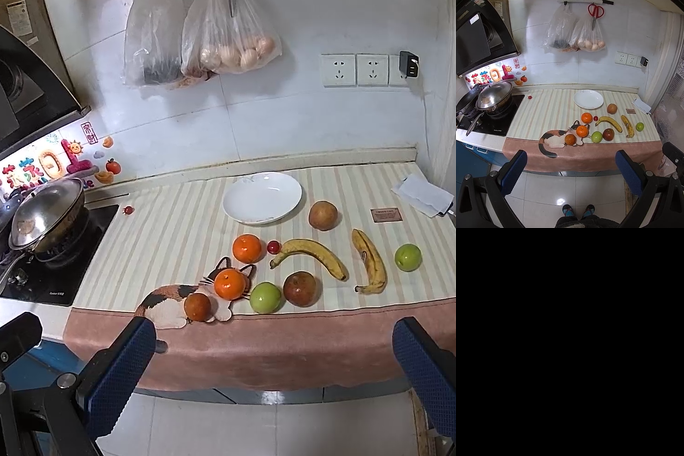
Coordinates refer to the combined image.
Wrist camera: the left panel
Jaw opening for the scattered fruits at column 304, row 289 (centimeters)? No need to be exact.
6 cm

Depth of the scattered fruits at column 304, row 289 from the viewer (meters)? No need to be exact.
0.52 m

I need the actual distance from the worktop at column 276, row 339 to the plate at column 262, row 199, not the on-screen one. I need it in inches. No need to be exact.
15 in

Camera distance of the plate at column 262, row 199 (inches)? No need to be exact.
30 in

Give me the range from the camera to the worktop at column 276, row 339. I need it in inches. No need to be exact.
20 in

